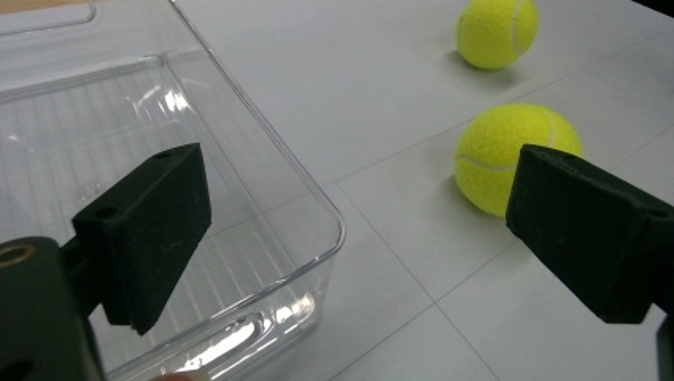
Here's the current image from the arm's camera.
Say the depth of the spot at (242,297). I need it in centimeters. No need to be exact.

16 centimeters

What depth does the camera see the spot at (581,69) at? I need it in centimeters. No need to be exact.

34 centimeters

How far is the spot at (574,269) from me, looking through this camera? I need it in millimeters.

74 millimeters

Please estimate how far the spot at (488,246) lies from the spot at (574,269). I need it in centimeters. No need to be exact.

12 centimeters

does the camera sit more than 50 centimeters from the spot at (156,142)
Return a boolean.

False

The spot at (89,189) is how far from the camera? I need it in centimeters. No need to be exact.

18 centimeters

